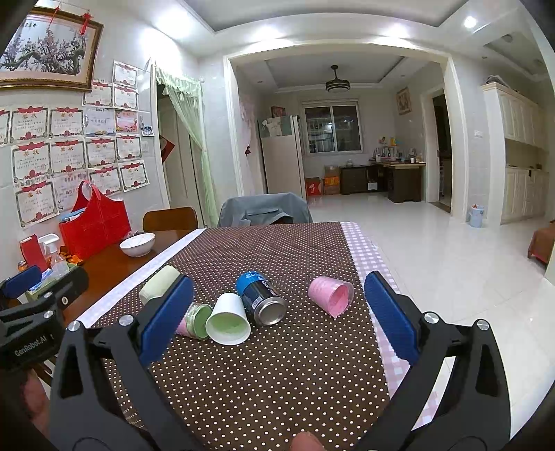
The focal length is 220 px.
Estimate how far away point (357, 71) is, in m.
3.345
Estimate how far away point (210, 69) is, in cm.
223.9
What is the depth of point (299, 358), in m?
0.277
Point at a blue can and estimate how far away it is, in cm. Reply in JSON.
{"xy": [259, 298], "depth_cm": 35.9}
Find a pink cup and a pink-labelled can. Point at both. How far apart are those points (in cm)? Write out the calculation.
Pink cup: at (329, 294), depth ≈ 35.4 cm
Pink-labelled can: at (194, 319), depth ≈ 30.9 cm
Gap across the image ≈ 23.2 cm
Depth gap = 35.4 - 30.9 = 4.5 cm
Distance = √(gap across the image² + depth gap²) = √(23.2² + 4.5²) = 23.6 cm
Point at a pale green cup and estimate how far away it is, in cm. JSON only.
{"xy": [159, 282], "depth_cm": 41.2}
